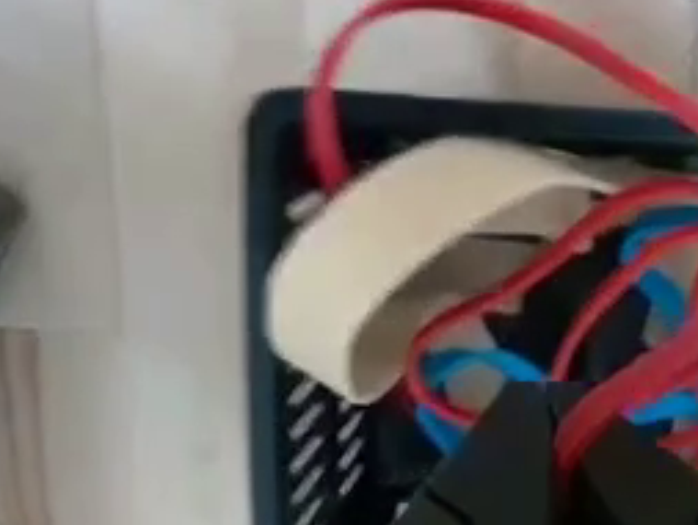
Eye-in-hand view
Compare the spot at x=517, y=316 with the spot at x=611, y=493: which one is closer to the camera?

spot at x=611, y=493

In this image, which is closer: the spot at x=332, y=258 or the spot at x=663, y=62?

spot at x=332, y=258

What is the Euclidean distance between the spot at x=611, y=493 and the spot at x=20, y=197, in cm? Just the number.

16.7

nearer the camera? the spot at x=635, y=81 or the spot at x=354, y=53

spot at x=635, y=81

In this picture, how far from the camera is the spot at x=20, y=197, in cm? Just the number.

20.7

